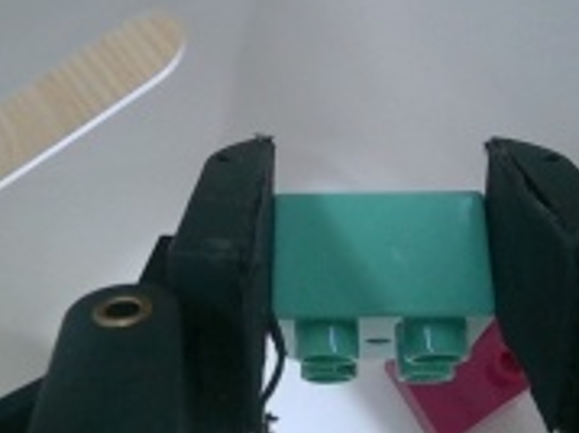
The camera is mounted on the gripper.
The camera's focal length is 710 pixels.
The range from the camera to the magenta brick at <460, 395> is twenty centimetres.
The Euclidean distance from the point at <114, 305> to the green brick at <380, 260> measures four centimetres.
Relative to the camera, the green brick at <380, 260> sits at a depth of ten centimetres.
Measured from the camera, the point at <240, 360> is eight centimetres away.
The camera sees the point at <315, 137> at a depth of twenty-five centimetres.
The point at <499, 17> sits fourteen centimetres from the camera.
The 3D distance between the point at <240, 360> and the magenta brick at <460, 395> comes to fourteen centimetres.
